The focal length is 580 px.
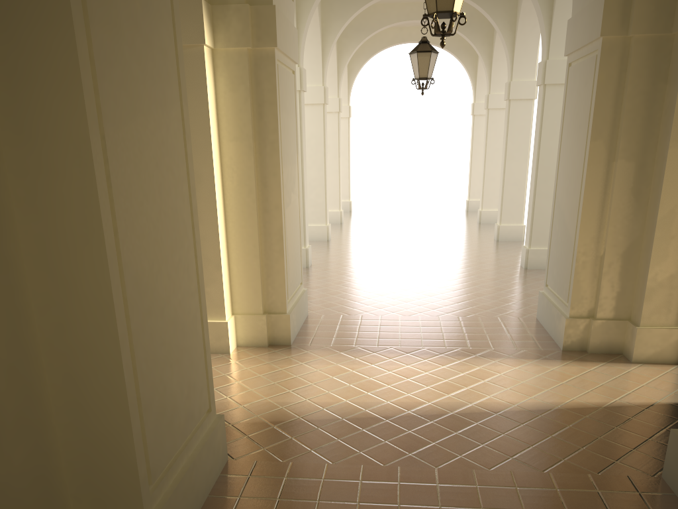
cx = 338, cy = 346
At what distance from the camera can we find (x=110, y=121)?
2917 mm

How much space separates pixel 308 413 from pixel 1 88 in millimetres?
3783

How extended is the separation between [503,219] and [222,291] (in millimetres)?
10654

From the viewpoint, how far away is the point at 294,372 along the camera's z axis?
6.79 metres

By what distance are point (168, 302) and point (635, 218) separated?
5.59 metres

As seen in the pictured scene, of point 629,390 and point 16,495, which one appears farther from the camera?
point 629,390

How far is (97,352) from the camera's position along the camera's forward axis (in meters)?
3.09

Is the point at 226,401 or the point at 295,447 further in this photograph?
the point at 226,401

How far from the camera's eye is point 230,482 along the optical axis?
15.0 feet

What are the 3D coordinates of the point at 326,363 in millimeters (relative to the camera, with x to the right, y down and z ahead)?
(-149, 200, 7066)

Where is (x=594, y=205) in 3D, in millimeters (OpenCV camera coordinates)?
(3013, -1670, 6828)

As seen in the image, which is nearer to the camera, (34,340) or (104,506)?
(34,340)

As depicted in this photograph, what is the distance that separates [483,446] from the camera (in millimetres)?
5068

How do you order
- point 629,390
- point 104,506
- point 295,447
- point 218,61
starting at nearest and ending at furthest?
point 104,506
point 295,447
point 629,390
point 218,61

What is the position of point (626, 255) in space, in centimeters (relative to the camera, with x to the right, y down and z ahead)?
(341, -109, 688)

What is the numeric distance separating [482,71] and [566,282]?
1678cm

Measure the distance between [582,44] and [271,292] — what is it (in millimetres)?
4786

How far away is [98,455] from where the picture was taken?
3.31 meters

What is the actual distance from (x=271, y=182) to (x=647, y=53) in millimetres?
4378

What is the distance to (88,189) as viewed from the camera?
2.81 metres

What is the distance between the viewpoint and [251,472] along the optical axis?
4.72 m

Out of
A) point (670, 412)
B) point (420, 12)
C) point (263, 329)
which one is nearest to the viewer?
point (670, 412)

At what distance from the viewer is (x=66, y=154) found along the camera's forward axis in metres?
2.77
